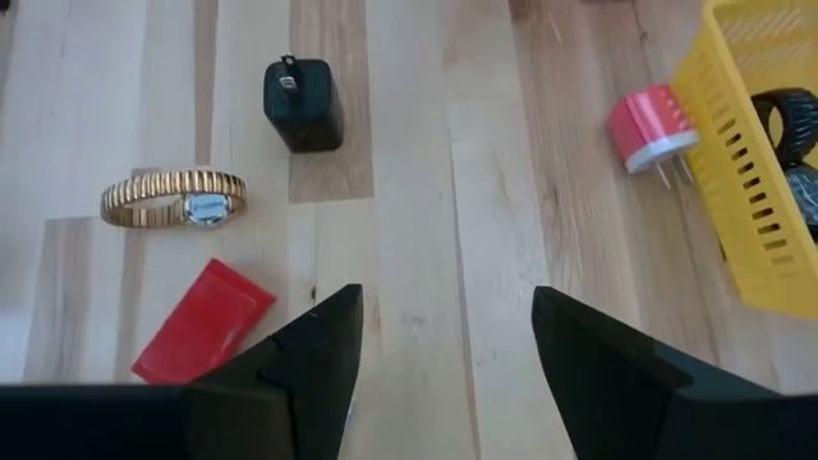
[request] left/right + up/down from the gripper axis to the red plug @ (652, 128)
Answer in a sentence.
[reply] The alignment correction needed for the red plug @ (652, 128) in the gripper's own frame is 10.8 cm to the right and 3.3 cm up.
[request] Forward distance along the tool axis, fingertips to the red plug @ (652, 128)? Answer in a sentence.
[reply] Moving straight along its axis, the tool tip reaches the level of the red plug @ (652, 128) after 11.2 cm.
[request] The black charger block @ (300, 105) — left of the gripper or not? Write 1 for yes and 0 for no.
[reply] 1
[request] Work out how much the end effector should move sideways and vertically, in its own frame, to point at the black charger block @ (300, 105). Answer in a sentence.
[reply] To center the black charger block @ (300, 105) on the tool axis, the gripper moves 6.2 cm to the left and 4.3 cm up.
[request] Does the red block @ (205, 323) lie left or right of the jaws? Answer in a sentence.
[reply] Compared with the jaws, the red block @ (205, 323) is off to the left.
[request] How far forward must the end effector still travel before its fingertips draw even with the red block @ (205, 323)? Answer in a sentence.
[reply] To be level with the red block @ (205, 323), the gripper must still advance 7.1 cm.
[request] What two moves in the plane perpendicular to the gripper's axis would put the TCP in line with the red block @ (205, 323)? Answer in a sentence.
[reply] To center the red block @ (205, 323) on the tool axis, the gripper moves 10.6 cm to the left and 5.2 cm down.
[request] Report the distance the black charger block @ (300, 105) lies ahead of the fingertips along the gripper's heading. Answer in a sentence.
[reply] The forward offset of the black charger block @ (300, 105) from the gripper's fingertips along the approach axis is 10.8 cm.
